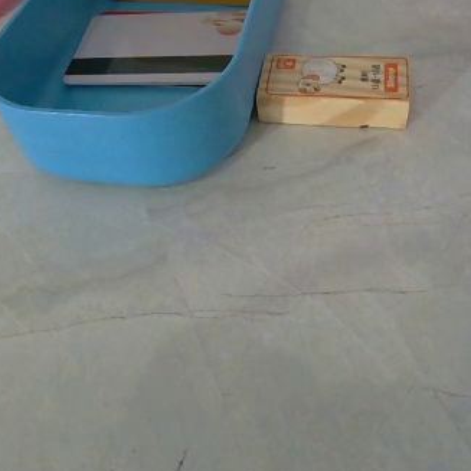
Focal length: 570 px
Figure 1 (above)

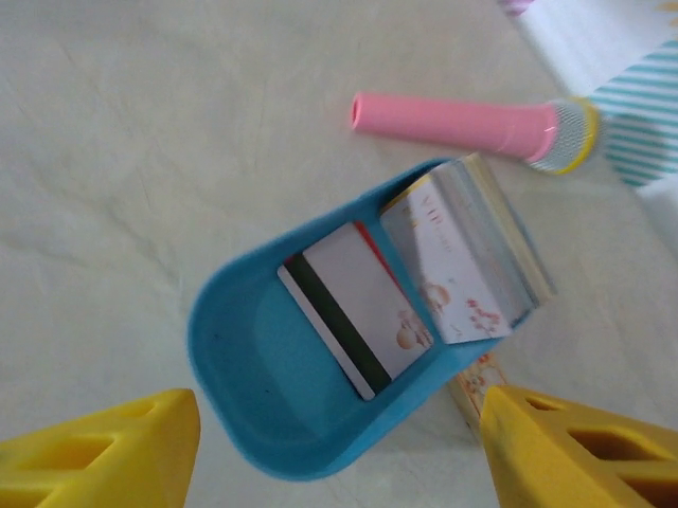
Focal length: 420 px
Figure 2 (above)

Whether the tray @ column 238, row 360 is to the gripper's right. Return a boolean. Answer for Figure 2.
False
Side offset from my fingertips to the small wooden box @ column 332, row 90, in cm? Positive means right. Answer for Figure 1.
+4.5
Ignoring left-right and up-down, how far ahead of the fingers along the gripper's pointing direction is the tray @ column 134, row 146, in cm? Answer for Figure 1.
11.9
